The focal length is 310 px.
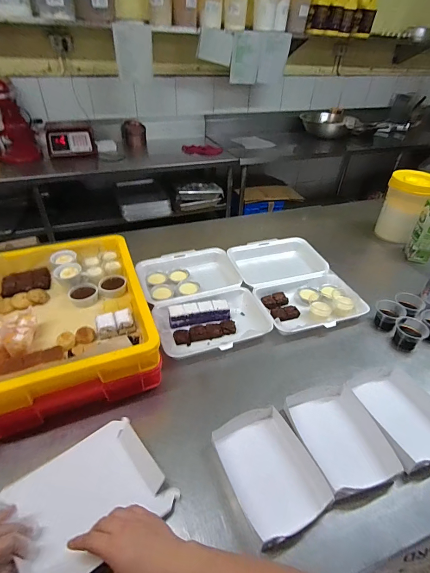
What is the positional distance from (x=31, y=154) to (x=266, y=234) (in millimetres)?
1885

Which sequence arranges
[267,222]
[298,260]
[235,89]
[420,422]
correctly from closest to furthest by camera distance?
[420,422], [298,260], [267,222], [235,89]

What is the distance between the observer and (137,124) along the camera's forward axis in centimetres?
230.1

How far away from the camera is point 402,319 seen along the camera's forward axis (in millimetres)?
800

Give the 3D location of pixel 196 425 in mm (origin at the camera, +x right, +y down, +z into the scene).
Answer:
(-37, 275, 618)

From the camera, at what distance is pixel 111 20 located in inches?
74.59

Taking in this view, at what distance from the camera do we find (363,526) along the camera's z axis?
48.0 centimetres

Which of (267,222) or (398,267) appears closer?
(398,267)

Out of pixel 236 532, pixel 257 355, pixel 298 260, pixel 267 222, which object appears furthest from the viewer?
pixel 267 222

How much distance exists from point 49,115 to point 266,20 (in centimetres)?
161.0

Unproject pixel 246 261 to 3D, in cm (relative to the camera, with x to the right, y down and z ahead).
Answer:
(10.6, -8.3, 104.3)

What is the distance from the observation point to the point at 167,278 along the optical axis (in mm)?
943

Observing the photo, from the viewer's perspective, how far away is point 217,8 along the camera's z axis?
6.785ft

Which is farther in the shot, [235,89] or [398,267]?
[235,89]

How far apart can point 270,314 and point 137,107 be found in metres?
2.15

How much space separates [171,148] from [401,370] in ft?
7.54

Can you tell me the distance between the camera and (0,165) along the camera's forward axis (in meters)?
2.08

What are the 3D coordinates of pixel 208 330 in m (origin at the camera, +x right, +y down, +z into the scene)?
(-0.017, 0.110, 0.789)

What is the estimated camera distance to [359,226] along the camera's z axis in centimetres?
134.3

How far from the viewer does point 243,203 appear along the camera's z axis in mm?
2350

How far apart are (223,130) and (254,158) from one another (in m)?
0.63

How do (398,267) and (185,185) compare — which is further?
(185,185)

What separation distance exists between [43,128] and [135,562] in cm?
253.6
